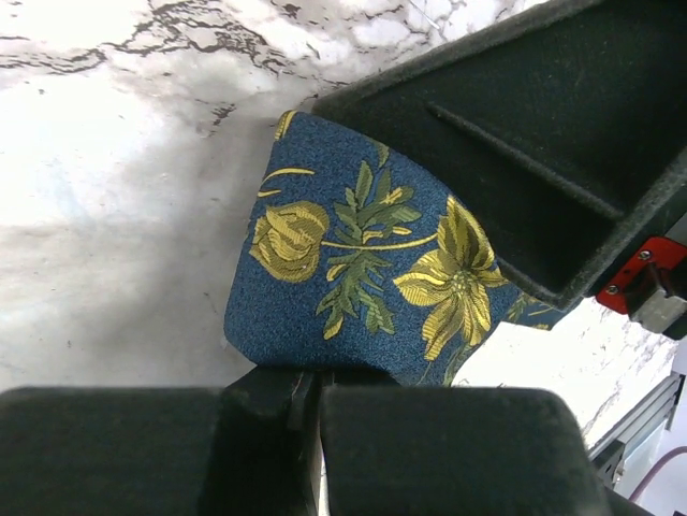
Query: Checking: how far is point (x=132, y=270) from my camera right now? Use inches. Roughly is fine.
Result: 4 inches from the camera.
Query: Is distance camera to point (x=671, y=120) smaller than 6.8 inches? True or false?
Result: True.
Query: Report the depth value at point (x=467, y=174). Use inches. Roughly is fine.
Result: Depth: 4 inches.
